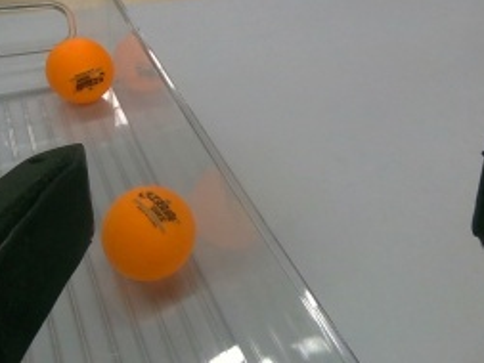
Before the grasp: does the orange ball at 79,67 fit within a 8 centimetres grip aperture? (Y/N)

Y

